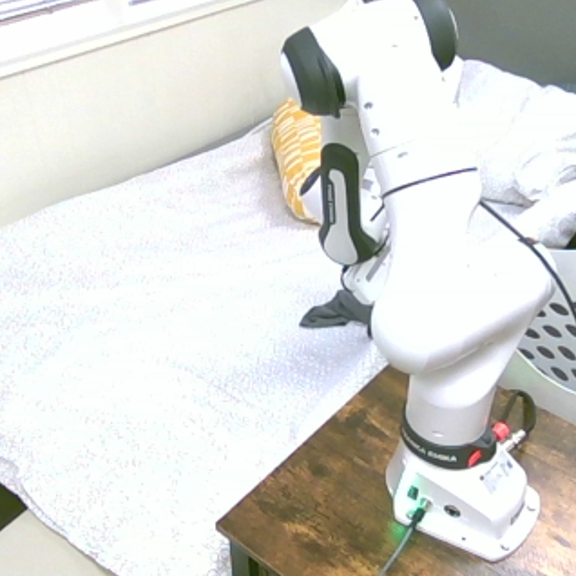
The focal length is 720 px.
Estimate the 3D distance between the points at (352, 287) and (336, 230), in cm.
20.3
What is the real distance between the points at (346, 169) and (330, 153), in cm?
3.3
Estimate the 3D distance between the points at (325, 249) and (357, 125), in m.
0.247
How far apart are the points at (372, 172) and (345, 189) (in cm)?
15.5
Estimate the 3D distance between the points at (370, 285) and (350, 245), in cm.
20.2
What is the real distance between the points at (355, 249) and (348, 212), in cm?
7.8
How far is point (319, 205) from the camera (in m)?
1.265
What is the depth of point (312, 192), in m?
1.253
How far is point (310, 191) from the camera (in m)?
1.252
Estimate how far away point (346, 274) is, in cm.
134.3
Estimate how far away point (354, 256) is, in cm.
118.3
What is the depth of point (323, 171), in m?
1.073
